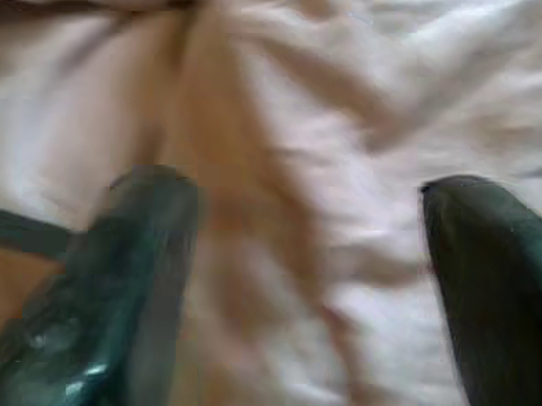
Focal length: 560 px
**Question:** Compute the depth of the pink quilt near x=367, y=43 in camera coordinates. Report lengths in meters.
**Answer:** About 0.168 meters.

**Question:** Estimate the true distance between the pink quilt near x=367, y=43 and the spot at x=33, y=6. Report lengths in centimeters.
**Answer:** About 13.5 centimeters.

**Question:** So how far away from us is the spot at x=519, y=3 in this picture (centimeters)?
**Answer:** About 18.7 centimeters.

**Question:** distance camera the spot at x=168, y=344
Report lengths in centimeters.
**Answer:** About 7.9 centimeters.

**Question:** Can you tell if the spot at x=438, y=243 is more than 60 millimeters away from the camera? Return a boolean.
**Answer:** True

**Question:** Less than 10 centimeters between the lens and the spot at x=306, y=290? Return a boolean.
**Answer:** False

